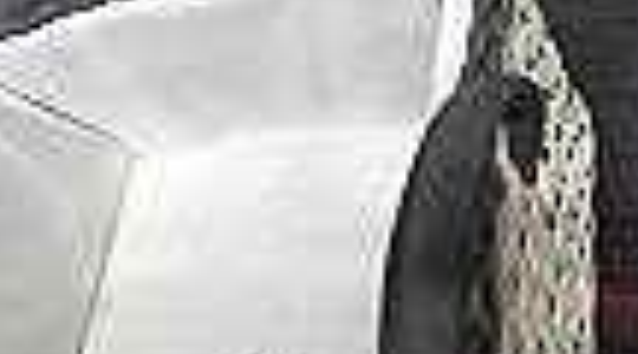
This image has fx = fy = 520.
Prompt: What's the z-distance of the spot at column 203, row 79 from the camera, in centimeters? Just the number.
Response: 30.9

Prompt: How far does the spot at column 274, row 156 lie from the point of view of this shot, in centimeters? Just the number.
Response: 38.4

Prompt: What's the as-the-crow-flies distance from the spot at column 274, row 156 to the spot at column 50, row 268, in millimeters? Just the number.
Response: 189

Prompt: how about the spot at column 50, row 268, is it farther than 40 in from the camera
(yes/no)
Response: No

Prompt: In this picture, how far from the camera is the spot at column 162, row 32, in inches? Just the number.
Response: 10.5

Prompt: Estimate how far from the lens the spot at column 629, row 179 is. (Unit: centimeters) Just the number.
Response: 26.0

